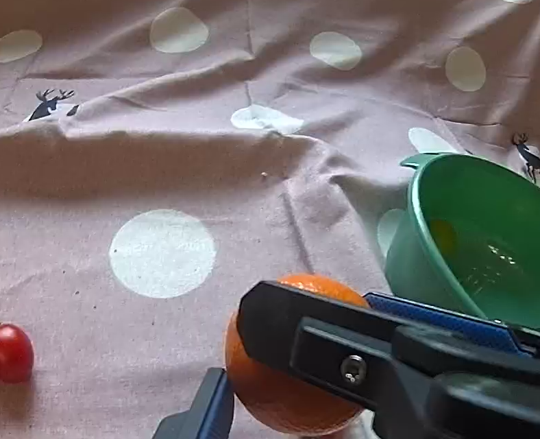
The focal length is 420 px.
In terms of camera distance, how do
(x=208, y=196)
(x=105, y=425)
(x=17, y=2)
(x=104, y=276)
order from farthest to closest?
(x=17, y=2) > (x=208, y=196) > (x=104, y=276) > (x=105, y=425)

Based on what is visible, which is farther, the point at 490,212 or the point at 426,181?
the point at 490,212

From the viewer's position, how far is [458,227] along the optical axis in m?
0.32

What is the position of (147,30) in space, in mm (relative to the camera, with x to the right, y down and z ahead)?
(-139, -214, 426)

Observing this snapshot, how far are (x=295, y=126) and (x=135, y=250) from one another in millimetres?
197

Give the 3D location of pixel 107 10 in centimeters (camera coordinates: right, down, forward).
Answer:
(-20.0, -25.7, 44.0)

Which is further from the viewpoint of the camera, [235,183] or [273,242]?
[235,183]

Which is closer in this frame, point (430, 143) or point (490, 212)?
point (490, 212)

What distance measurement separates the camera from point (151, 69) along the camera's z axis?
40.7cm

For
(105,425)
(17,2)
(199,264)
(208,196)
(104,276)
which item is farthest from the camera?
(17,2)

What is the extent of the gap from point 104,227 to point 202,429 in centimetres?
20.6

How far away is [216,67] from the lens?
417mm

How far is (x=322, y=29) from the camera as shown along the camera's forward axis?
0.52m

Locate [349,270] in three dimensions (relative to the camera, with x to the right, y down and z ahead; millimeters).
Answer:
(48, 31, 250)

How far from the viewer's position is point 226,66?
0.43 metres

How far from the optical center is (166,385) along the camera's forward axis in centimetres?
19.8

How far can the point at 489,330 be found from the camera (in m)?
0.10

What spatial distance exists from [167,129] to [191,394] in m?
0.19

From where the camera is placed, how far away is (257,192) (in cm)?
30.8

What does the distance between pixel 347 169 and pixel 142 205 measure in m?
0.15

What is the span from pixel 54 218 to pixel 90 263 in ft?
0.15

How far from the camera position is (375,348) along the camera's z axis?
0.220 ft

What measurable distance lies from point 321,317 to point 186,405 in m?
0.14
